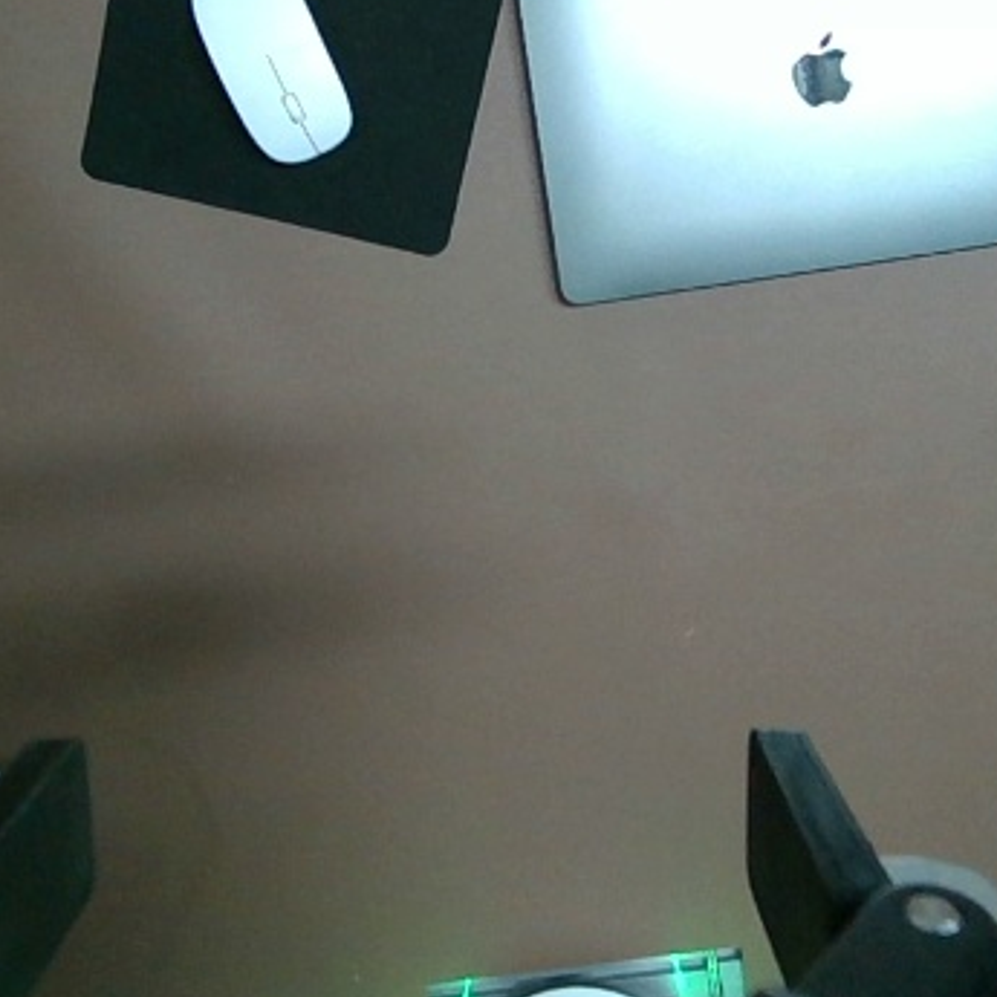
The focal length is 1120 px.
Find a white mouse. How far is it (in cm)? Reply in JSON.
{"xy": [270, 56], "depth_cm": 58.1}
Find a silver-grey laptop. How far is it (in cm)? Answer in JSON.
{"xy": [816, 65], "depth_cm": 59.3}
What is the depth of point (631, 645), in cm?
65.1
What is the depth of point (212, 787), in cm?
67.0
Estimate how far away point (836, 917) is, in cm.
11.2
